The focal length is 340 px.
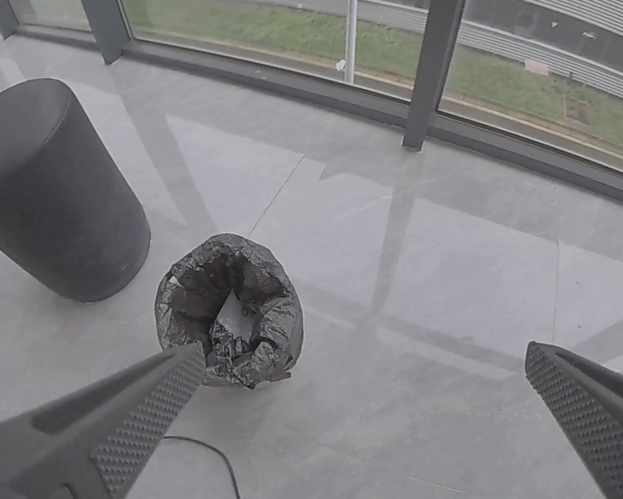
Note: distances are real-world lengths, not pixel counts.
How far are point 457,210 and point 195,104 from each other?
3.265 feet

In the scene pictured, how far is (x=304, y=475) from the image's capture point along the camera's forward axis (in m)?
0.63

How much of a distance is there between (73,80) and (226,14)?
856mm

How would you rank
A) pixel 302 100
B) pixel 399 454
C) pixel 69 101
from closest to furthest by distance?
pixel 69 101 < pixel 399 454 < pixel 302 100

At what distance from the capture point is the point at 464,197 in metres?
0.93

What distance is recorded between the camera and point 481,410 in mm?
660

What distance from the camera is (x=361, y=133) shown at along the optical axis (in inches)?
42.40

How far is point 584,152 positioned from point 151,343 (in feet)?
4.41

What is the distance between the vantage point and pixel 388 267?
842 millimetres

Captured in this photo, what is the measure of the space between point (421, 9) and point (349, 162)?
0.50m

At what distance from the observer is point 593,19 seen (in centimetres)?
53.5

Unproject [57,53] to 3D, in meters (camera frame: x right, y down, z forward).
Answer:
(-1.463, -0.992, 1.491)

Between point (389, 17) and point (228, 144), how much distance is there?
64.1 cm

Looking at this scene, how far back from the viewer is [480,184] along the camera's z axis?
95.2 cm

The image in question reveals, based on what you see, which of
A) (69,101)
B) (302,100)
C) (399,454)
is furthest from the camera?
(302,100)

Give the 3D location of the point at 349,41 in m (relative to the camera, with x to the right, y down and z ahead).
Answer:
(0.108, -0.650, 0.949)

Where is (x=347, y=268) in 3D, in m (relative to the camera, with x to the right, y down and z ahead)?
(0.088, 0.047, 0.846)

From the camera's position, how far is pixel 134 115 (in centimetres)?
117.2

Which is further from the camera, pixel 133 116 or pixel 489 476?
pixel 133 116

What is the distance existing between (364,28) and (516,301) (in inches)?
35.15

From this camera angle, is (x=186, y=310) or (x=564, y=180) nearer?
(x=186, y=310)

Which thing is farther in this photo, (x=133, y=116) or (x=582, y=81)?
(x=133, y=116)

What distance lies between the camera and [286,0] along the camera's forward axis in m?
0.92
